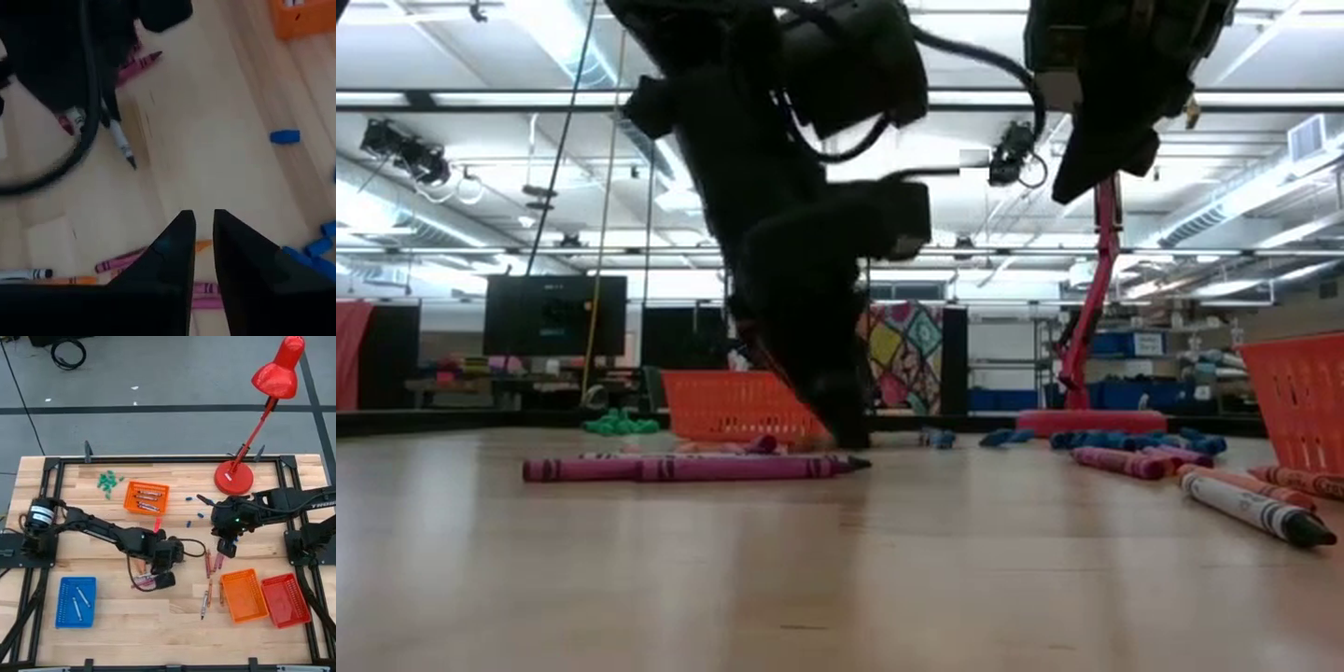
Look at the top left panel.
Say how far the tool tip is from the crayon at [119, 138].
18.6 cm

